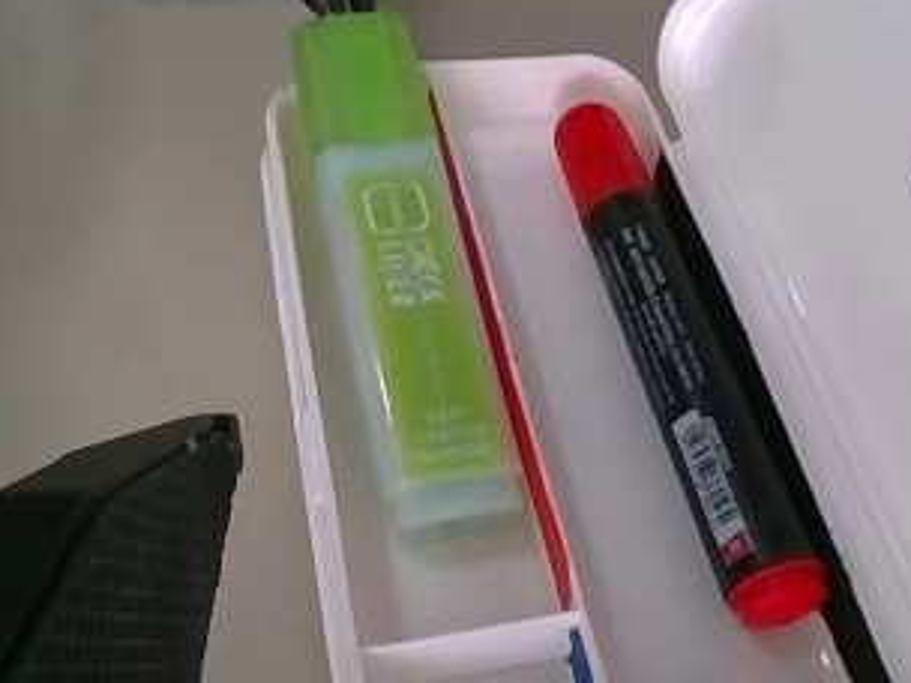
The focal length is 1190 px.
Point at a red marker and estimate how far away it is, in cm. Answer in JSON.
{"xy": [771, 579], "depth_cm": 19.9}
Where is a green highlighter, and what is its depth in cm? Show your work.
Pixel: (412, 319)
Edges: (337, 287), (466, 257)
Span in pixels = sqrt((466 - 337)**2 + (287 - 257)**2) = 132 px
Actual span ~ 2.5 cm
Depth = focal length * actual span / span in pixels = 1190 * 2.5 / 132 = 22.5 cm
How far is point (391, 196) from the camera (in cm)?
23.2
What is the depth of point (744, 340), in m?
0.229
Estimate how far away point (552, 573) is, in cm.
20.7
